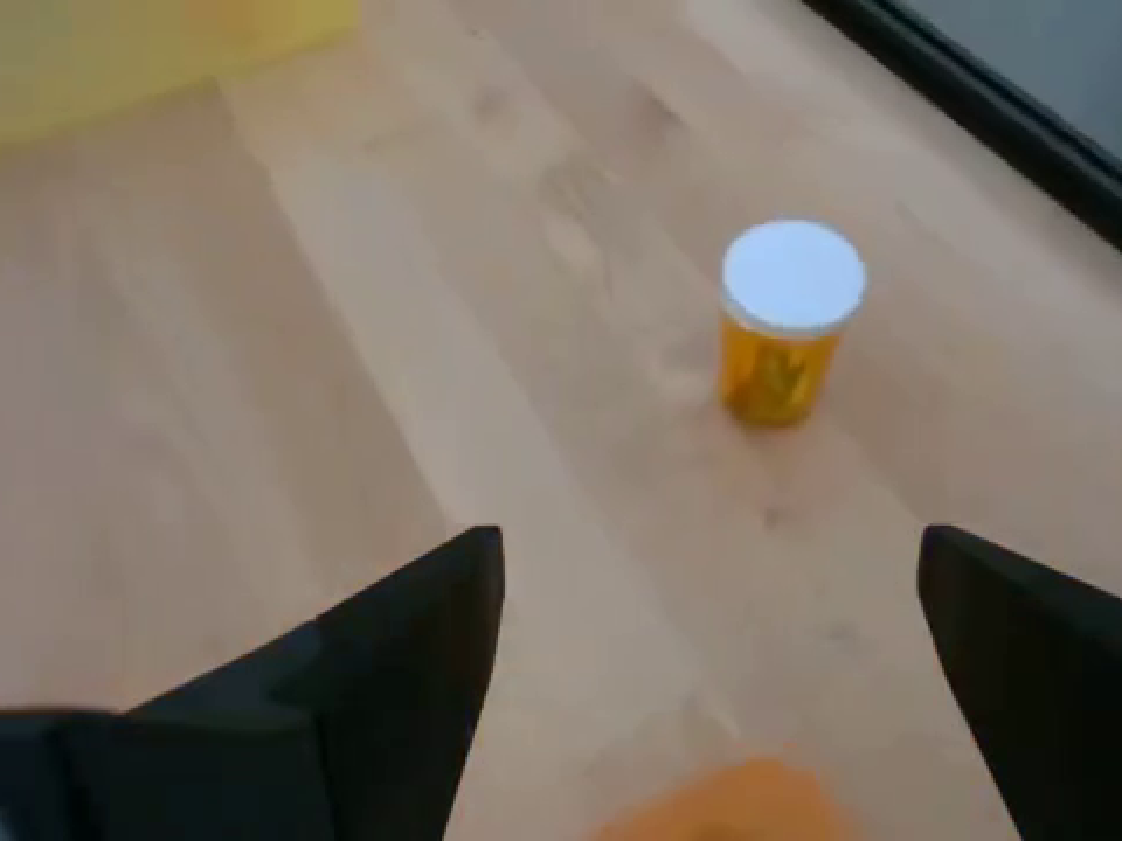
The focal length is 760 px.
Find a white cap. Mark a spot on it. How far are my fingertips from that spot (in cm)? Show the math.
Where the fingertips would meet: pixel (711, 550), depth ≈ 10.9 cm
White cap: pixel (791, 267), depth ≈ 23.6 cm
Ahead = object depth − fingertip depth = 23.6 − 10.9 = 12.7 cm
Right of the fingertips ≈ 3.7 cm
Down from the fingertips ≈ -6.6 cm
Straight-line distance = √(ahead² + right² + down²) = √(12.7² + 3.7² + (-6.6)²) = 14.8 cm
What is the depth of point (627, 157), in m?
0.36
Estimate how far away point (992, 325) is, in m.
0.30
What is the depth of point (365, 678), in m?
0.07
